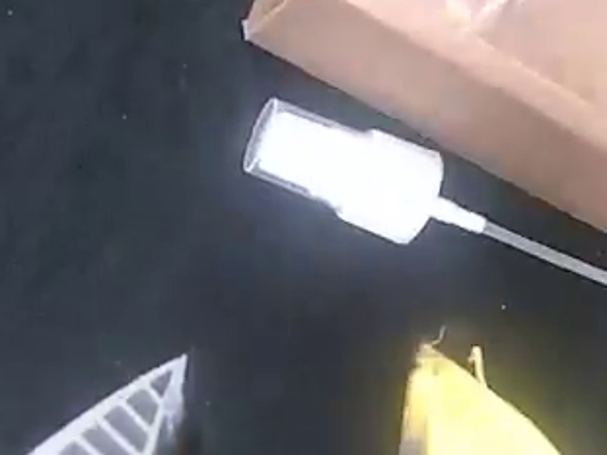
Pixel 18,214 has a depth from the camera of 19 cm.
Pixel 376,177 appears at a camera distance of 21 cm.
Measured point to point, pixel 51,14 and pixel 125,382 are 8 cm apart.
